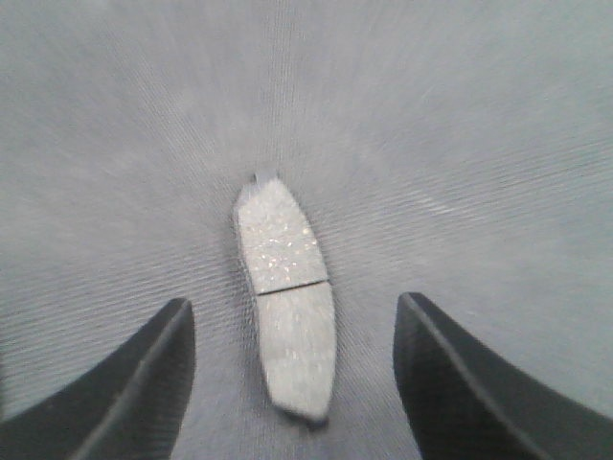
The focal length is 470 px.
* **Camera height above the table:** 8.7 inches
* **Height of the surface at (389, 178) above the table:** 0.0 inches
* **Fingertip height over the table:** 3.8 inches
